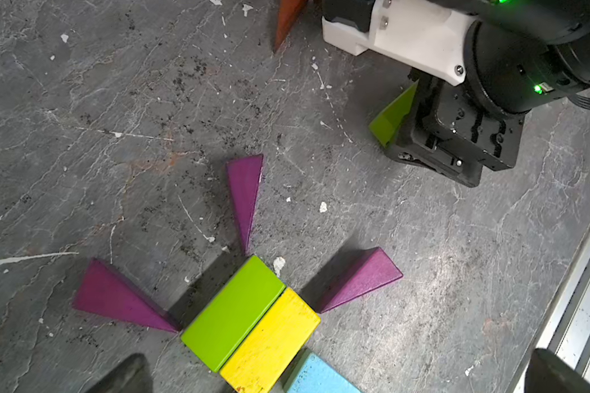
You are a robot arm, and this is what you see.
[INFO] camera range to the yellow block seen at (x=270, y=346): 23 centimeters.
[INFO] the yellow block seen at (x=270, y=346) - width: 3 centimeters.
